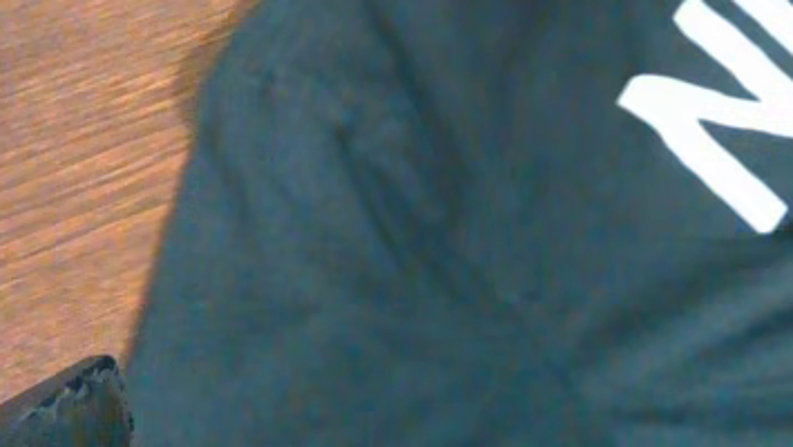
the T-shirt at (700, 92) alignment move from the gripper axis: 9.0 cm right, 4.5 cm down.
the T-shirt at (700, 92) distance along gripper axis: 21.0 cm.
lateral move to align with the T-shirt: 9.0 cm right.
